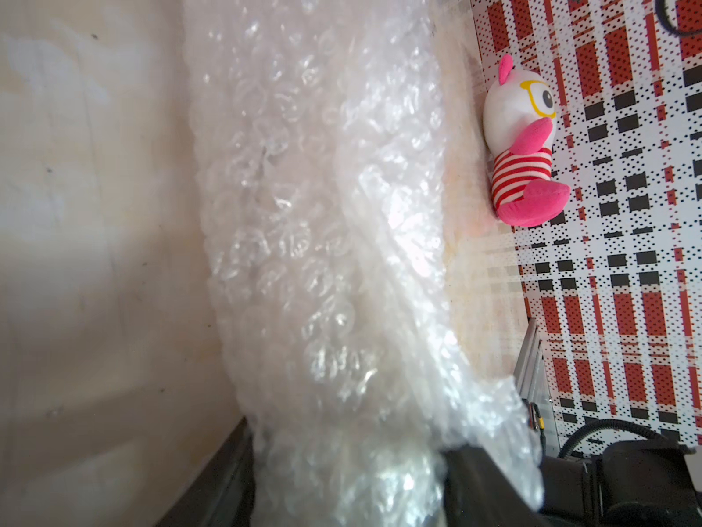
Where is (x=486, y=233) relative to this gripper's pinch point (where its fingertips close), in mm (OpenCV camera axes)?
(176, -86, 290)

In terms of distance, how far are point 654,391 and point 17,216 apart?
72.5 cm

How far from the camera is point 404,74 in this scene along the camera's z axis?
0.243 feet

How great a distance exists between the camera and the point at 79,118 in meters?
0.07

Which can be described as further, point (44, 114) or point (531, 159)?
point (531, 159)

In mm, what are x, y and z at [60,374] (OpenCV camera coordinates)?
(-67, 24, 68)

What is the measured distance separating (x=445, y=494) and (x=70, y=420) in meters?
0.09

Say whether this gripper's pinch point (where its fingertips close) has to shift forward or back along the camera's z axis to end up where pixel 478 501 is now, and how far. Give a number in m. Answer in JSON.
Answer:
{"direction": "back", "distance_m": 0.032}

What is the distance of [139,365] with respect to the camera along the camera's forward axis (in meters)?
0.08

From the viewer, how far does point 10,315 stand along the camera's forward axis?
6.2 cm

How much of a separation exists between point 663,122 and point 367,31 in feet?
1.78

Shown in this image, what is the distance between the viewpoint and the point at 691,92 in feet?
1.24

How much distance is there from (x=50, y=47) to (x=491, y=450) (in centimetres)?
14.7

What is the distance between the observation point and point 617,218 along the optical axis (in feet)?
1.48

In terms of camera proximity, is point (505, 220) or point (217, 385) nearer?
point (217, 385)

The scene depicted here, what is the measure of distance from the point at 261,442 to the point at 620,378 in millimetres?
650

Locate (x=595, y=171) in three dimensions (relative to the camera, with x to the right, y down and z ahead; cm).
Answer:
(37.1, -13.2, 45.1)

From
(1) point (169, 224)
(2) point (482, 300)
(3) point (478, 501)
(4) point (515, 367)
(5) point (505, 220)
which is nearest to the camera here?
(3) point (478, 501)

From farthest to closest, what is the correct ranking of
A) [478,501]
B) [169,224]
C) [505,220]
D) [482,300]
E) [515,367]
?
[515,367], [505,220], [482,300], [169,224], [478,501]

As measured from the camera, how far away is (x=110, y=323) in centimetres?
7.5

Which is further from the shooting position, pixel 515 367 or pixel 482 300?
pixel 515 367

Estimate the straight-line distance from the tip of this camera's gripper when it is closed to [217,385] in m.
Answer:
0.04

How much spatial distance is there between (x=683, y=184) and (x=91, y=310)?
62.0 cm

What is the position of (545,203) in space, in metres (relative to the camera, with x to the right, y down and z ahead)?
(0.218, -0.063, 0.335)

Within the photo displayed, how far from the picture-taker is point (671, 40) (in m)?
0.38

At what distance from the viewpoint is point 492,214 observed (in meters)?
0.42

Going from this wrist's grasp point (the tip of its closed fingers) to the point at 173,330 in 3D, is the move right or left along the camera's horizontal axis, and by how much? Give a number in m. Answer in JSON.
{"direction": "left", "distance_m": 0.051}
